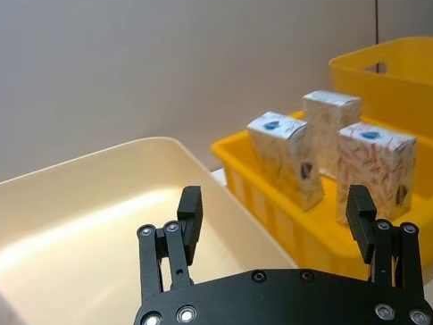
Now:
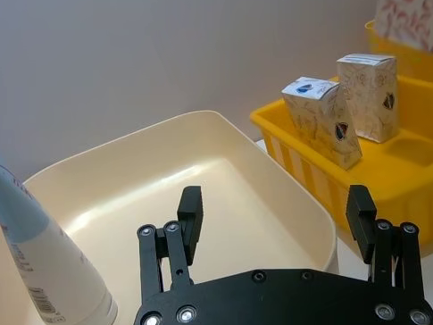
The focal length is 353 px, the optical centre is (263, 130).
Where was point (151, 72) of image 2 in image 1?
[108, 93]
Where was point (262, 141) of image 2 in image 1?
[219, 173]
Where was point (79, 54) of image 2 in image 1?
[28, 67]
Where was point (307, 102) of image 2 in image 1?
[274, 140]
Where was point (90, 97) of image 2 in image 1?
[36, 116]
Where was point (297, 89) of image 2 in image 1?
[264, 126]
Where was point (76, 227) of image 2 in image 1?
[3, 261]
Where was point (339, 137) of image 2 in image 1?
[303, 177]
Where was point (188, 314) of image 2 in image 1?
on the gripper
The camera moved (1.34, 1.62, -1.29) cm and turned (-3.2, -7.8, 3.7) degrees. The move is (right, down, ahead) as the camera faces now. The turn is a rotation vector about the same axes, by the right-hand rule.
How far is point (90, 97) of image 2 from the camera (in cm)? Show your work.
Match in image 1: (36, 116)
Lens distortion: small
With the camera's turn undone = (36, 116) rotated by (3.2, 7.8, -3.7) degrees = (97, 110)
Shift in y = 110 - 97 = 13 px
Pixels from centre = 110 - 130 = -20 px
Depth = (focal length * move down - pixels from centre * move ahead) / shift = (353 * 1.62 - (-20) * (-1.29)) / 13 = (571.86 - 25.8) / 13 = 546.06 / 13 = 42.0 cm
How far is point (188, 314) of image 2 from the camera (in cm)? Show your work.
Match in image 1: it moves with the camera, so can't triangulate
Depth by eye ≈ 11.5 cm
